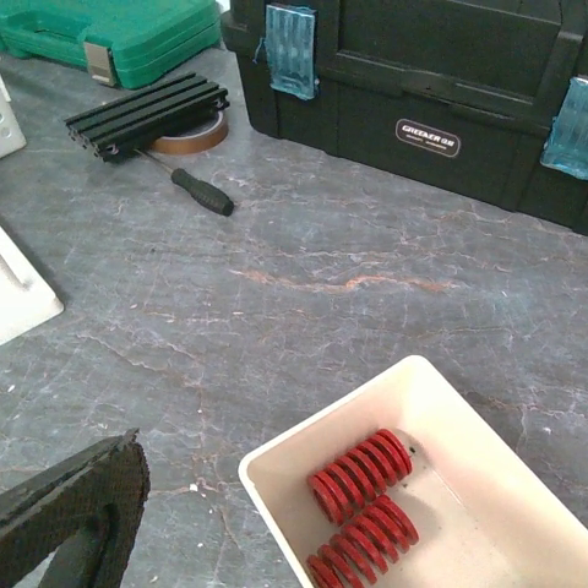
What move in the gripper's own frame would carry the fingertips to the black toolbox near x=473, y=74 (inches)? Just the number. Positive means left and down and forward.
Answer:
(-3.3, -2.3, +13.0)
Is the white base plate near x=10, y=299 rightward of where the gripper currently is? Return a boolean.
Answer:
False
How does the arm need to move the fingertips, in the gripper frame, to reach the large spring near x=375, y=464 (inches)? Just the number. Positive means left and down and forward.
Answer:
(-0.3, +4.9, +4.5)
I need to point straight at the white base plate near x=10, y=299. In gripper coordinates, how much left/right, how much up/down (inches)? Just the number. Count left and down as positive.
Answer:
(+9.6, +3.1)
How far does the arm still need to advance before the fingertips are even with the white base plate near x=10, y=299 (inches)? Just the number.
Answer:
8.4
